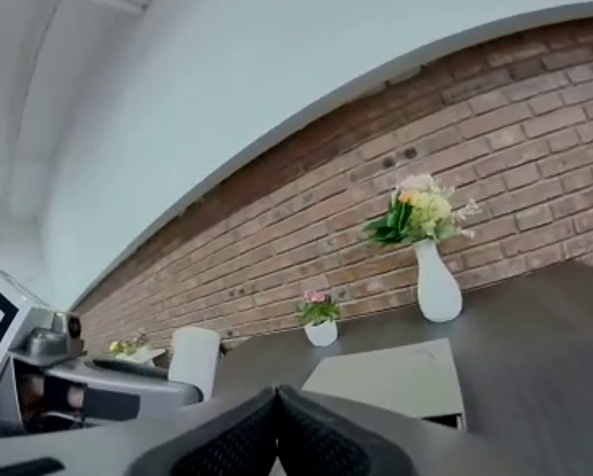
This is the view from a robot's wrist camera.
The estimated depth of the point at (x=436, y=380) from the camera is 10.3 inches.
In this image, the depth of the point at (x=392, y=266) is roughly 28.8 inches.
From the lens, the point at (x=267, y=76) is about 28.7 inches away.
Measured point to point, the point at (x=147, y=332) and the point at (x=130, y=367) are 64.8 inches apart.
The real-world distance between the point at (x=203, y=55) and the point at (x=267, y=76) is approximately 14.7 inches.
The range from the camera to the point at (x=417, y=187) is 20.3 inches.
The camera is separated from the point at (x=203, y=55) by 33.2 inches.
